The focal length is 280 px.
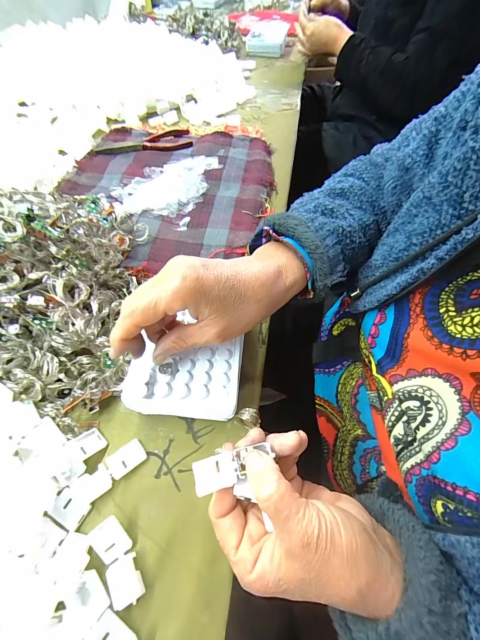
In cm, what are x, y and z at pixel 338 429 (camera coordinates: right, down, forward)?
(12.1, 13.4, 34.4)

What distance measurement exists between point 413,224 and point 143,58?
664mm

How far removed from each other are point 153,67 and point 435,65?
56.5 centimetres

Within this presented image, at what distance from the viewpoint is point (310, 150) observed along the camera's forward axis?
2.384 feet

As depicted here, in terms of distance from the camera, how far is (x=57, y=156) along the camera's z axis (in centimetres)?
48.2

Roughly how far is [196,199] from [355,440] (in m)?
0.368

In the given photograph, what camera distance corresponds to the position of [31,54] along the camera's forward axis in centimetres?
60.9

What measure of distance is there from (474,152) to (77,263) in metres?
0.303

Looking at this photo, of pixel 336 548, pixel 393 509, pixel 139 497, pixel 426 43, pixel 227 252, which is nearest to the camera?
pixel 336 548

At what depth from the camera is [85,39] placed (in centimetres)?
57.0

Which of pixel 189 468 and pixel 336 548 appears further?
pixel 189 468

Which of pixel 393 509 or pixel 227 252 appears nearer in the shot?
pixel 393 509

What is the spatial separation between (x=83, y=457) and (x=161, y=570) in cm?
10.2

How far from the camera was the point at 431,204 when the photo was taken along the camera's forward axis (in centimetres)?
20.1

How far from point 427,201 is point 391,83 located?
23.39 inches

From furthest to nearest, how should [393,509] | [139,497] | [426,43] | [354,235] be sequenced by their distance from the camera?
[426,43], [354,235], [139,497], [393,509]

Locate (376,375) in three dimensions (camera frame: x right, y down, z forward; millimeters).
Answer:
(131, 53, 271)

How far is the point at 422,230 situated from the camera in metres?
0.210

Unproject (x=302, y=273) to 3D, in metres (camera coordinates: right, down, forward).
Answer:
(0.051, -0.038, 0.229)

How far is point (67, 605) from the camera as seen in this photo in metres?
0.181

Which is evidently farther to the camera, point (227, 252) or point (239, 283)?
point (227, 252)

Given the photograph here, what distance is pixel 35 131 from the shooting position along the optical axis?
1.786 feet

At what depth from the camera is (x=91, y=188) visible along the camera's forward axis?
41.1cm
